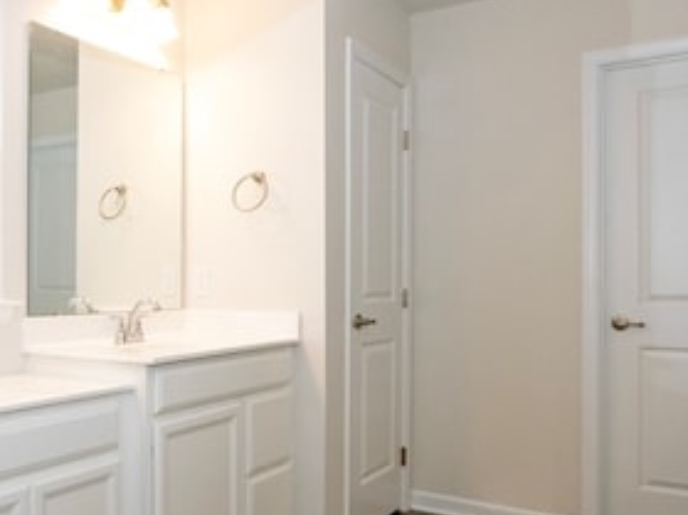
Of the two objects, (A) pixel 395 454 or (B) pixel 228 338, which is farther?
(A) pixel 395 454

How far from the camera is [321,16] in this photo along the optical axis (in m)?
2.99

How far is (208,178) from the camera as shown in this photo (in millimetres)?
3177

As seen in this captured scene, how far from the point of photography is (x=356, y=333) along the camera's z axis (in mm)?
3257

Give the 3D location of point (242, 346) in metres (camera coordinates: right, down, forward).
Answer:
(-0.36, 0.31, 2.63)

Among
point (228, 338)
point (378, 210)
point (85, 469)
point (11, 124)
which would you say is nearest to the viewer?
point (85, 469)

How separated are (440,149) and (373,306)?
0.92 meters

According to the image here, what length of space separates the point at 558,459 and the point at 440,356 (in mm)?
675

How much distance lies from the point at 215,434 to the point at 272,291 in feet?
2.41

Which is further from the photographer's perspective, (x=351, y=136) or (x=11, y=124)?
(x=351, y=136)

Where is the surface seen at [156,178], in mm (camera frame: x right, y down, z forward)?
(-780, -328, 3048)

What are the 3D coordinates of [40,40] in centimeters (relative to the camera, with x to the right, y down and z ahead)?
(-105, -76, 248)

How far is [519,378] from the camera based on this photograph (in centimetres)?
368

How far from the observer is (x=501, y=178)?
3.74 metres

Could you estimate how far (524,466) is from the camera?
3.65 meters

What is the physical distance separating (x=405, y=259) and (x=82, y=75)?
1827 millimetres

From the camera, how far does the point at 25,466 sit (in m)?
1.78

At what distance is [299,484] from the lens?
300 centimetres

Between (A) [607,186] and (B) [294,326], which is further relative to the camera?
(A) [607,186]

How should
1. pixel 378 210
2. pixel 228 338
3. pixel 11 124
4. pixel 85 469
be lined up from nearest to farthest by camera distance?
pixel 85 469 < pixel 11 124 < pixel 228 338 < pixel 378 210

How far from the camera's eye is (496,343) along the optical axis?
373cm

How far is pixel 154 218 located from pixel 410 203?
1374 mm

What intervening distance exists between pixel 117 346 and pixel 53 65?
103cm
